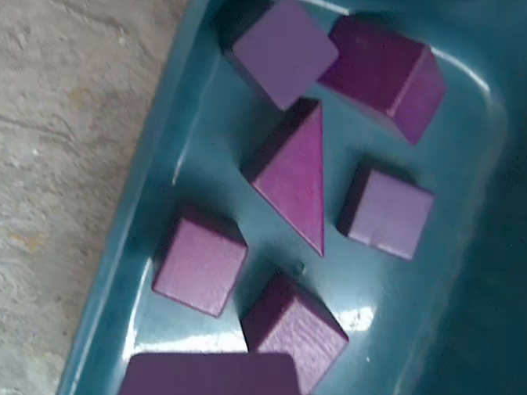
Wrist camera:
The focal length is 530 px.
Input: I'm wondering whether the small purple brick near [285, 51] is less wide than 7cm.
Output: Yes.
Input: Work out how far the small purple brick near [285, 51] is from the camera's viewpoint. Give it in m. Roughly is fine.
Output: Measured from the camera, the small purple brick near [285, 51] is 0.19m away.
